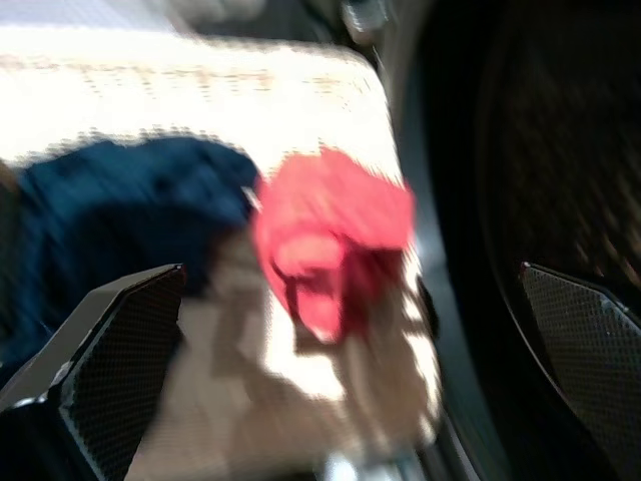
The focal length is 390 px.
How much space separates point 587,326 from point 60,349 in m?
0.099

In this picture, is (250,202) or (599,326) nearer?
(599,326)

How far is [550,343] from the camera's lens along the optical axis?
0.307 ft

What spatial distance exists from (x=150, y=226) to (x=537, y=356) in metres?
0.290

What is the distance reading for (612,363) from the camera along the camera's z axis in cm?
7.3

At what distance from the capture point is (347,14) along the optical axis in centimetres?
28.2

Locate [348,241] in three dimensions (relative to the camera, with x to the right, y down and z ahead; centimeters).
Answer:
(1.8, 0.1, 24.6)

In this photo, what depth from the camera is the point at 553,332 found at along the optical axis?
0.092 metres

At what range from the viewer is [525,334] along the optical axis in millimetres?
282

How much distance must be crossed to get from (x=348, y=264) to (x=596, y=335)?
0.574ft

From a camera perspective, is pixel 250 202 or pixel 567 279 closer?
pixel 567 279

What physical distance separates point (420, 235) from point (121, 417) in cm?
26.1

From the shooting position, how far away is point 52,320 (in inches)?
10.20

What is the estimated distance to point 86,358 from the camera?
6.3cm

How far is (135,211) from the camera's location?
0.271 metres

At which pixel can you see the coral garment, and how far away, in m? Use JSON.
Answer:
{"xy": [331, 235], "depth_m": 0.247}

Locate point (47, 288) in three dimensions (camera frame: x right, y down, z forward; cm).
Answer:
(-18.3, 3.3, 26.1)
